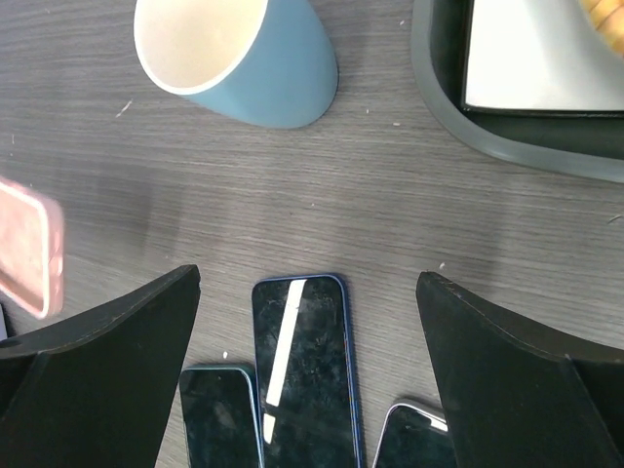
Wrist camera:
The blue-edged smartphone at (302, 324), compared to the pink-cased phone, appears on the right side in the image.
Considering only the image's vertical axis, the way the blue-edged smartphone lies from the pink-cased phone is down.
